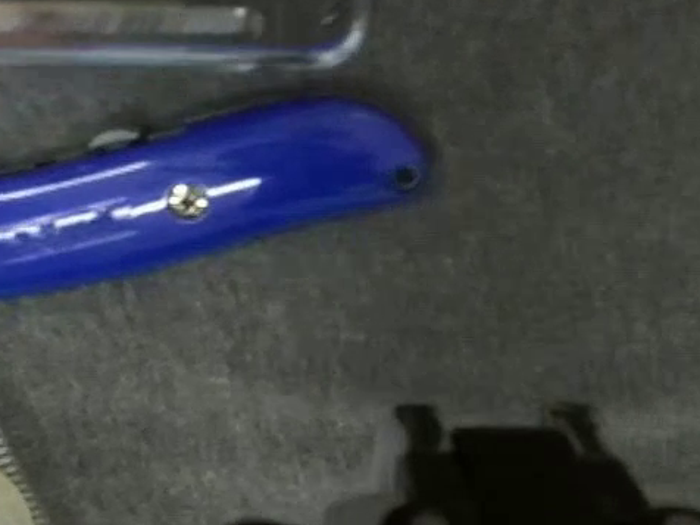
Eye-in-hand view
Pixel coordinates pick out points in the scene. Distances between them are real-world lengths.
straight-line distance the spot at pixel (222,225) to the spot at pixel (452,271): 6.3 cm
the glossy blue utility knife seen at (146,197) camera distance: 26.0 cm
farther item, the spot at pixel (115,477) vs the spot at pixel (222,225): the spot at pixel (115,477)
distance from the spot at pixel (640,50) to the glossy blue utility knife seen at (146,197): 12.3 cm
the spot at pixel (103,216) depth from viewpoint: 26.2 cm
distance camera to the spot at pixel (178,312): 28.8 cm
